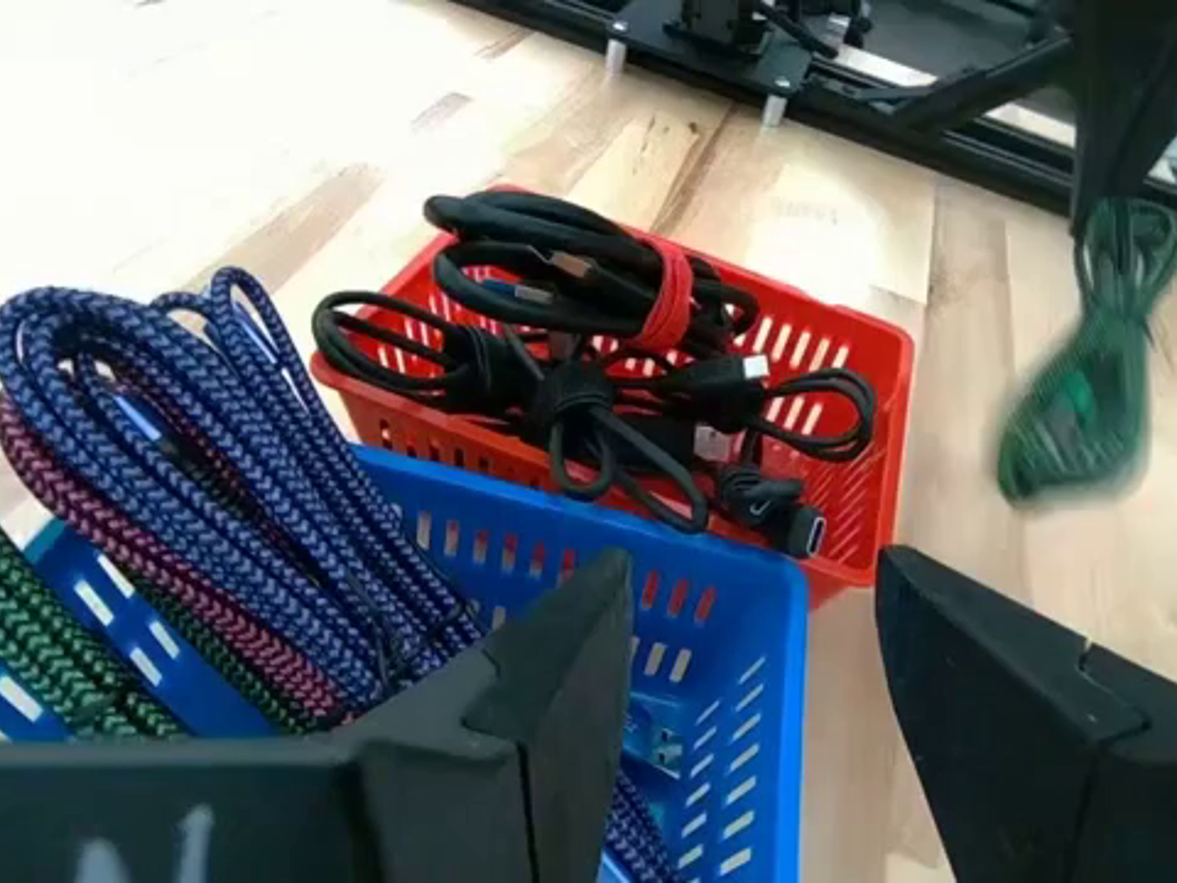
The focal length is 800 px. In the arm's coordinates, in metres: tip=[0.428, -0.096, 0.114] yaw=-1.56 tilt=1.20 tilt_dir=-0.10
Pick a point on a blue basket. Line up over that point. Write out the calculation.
Blue basket: pixel (511, 535)
Going straight down, the gripper lands at: (628, 836)
Gap right in the picture ≈ -0.035 m
Gap up in the picture ≈ 0.055 m
Picture right, in the arm's axes = (cos(yaw), sin(yaw)) = (cos(-1.56), sin(-1.56)) = (0.011, -1.000)
Picture up, in the arm's axes = (-sin(yaw), cos(yaw)) = (1.000, 0.011)
Move = gap right × picture right + gap up × picture up = -0.035 × (0.011, -1.000) + 0.055 × (1.000, 0.011) = (0.055, 0.036) m
Target = tip + move = (0.428, -0.096) + (0.055, 0.036) = (0.483, -0.060) m
Length of the move = √(0.055² + 0.036²) = 0.066 m
Lined up already (within 0.02 m)? 0.066 ≥ 0.02, so no
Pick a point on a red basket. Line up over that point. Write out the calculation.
Red basket: pixel (815, 334)
Going straight down, the gripper lands at: (628, 836)
Gap right in the picture ≈ 0.051 m
Gap up in the picture ≈ 0.160 m
Picture right, in the arm's axes = (cos(yaw), sin(yaw)) = (cos(-1.56), sin(-1.56)) = (0.011, -1.000)
Picture up, in the arm's axes = (-sin(yaw), cos(yaw)) = (1.000, 0.011)
Move = gap right × picture right + gap up × picture up = 0.051 × (0.011, -1.000) + 0.160 × (1.000, 0.011) = (0.161, -0.049) m
Target = tip + move = (0.428, -0.096) + (0.161, -0.049) = (0.589, -0.145) m
Length of the move = √(0.161² + (-0.049)²) = 0.168 m
Lined up already (within 0.02 m)? 0.168 ≥ 0.02, so no
